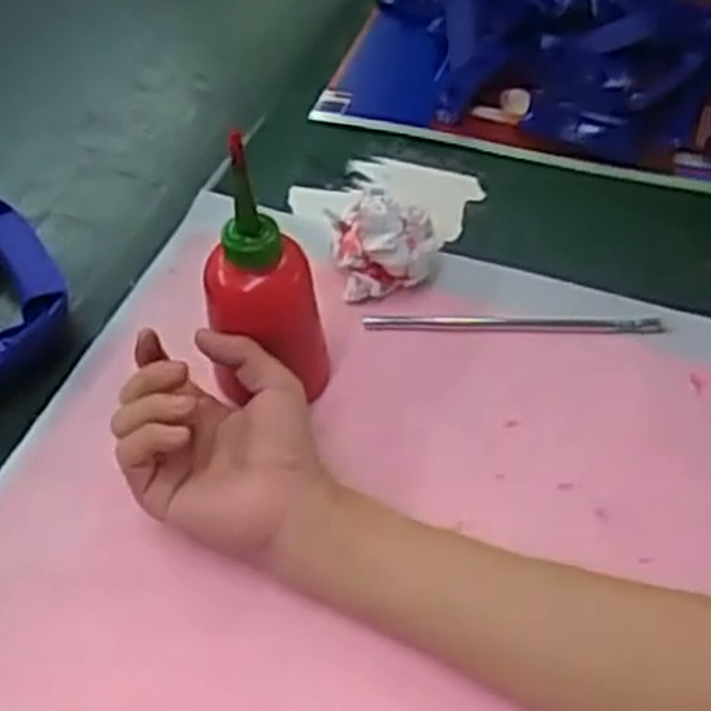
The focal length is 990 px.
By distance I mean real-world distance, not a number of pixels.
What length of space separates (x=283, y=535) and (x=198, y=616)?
6.2 cm

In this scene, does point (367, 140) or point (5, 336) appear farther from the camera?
point (367, 140)

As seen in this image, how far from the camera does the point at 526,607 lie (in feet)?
1.446

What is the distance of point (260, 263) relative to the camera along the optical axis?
20.04 inches

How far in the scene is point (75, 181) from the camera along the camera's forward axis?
2.399 feet

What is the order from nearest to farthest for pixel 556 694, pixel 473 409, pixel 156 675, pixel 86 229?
pixel 556 694 → pixel 156 675 → pixel 473 409 → pixel 86 229

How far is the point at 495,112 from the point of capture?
2.441 feet

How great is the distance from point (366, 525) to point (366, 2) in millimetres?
529

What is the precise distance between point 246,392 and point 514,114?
347mm

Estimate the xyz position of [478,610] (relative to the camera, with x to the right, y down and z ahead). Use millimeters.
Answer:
(55, 115, 448)

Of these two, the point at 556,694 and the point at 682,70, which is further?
the point at 682,70

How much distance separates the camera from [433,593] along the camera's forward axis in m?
0.457

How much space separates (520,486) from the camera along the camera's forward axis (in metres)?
0.540

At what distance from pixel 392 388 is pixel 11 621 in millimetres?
242

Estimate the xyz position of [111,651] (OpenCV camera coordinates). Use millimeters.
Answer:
(-119, 144, 483)

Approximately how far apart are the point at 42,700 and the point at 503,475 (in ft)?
0.852

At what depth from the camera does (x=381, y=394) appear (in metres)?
0.580

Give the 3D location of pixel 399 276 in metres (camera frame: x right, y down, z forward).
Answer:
(0.027, -0.049, 0.616)

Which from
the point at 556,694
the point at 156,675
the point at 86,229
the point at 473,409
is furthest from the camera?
the point at 86,229

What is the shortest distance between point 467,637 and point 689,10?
1.932 feet

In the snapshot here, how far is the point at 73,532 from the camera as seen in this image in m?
0.516

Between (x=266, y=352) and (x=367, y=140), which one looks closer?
(x=266, y=352)

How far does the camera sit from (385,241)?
0.598 m
